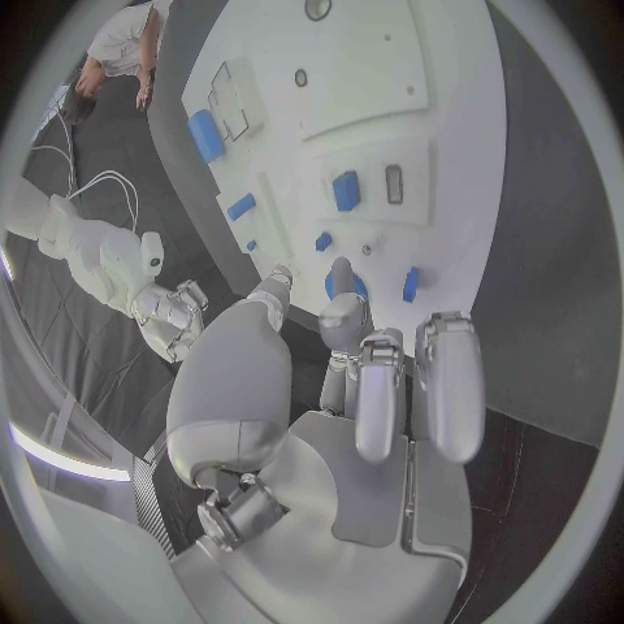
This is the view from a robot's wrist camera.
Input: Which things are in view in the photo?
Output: Robotic hands, blue pieces, pale boards, a white table, cables, a person
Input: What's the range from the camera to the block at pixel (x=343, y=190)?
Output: It's 12.2 cm away.
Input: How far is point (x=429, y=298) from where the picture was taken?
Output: It's roughly 15.6 cm from the lens.
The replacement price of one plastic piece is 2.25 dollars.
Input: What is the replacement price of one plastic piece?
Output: The replacement price of one plastic piece is 2.25 dollars.
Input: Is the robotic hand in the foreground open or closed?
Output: The robotic hand is open, with its fingers extended and spread apart.
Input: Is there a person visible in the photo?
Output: Yes, a person is partly visible near the upper left.
